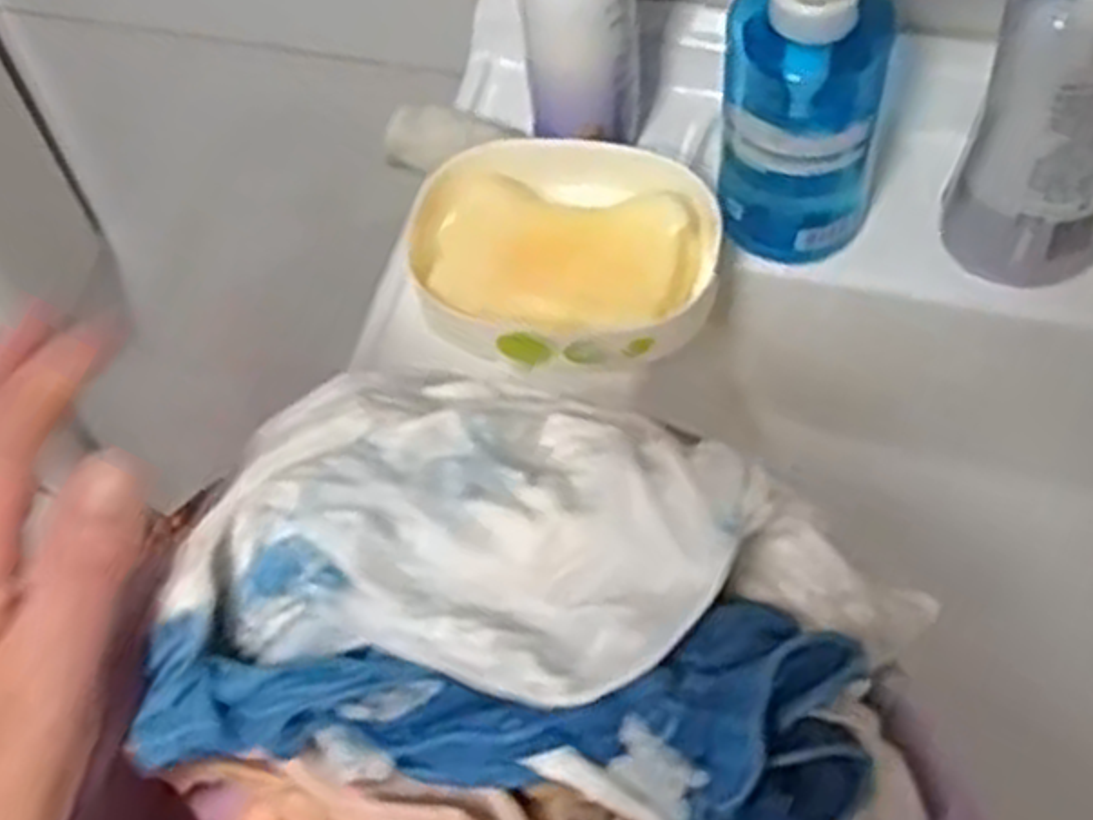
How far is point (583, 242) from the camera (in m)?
0.618
